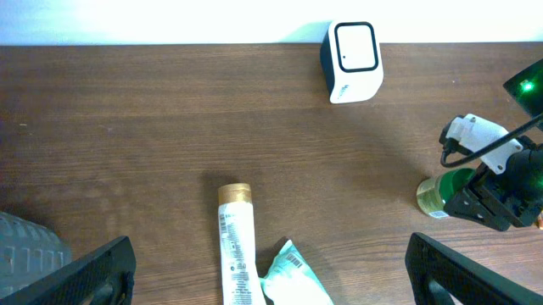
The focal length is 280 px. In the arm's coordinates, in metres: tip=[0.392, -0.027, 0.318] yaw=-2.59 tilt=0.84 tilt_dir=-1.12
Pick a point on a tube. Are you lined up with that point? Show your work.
Tube: pixel (242, 291)
Going straight down, the gripper lands at: (246, 260)
Error right in the picture ~ -0.004 m
Error up in the picture ~ -0.037 m
Picture right, in the arm's axes = (cos(yaw), sin(yaw)) = (cos(-2.59), sin(-2.59)) = (-0.852, -0.524)
Picture up, in the arm's axes = (-sin(yaw), cos(yaw)) = (0.524, -0.852)
Move = error right * picture right + error up * picture up = -0.004 * (-0.852, -0.524) + (-0.037) * (0.524, -0.852) = (-0.016, 0.034) m
New position = tip + move = (0.392, -0.027) + (-0.016, 0.034) = (0.376, 0.007) m
Distance to move = sqrt((-0.016)**2 + 0.034**2) = 0.038 m
Lined up (within 0.02 m)? 0.038 >= 0.02, so no
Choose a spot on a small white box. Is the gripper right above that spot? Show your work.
Small white box: pixel (351, 63)
Going straight down, the gripper lands at: (246, 260)
Error right in the picture ~ 0.159 m
Error up in the picture ~ 0.307 m
Picture right, in the arm's axes = (cos(yaw), sin(yaw)) = (cos(-2.59), sin(-2.59)) = (-0.852, -0.524)
Picture up, in the arm's axes = (-sin(yaw), cos(yaw)) = (0.524, -0.852)
Move = error right * picture right + error up * picture up = 0.159 * (-0.852, -0.524) + 0.307 * (0.524, -0.852) = (0.025, -0.345) m
New position = tip + move = (0.392, -0.027) + (0.025, -0.345) = (0.417, -0.372) m
Distance to move = sqrt(0.025**2 + (-0.345)**2) = 0.346 m
Lined up (within 0.02 m)? 0.346 >= 0.02, so no
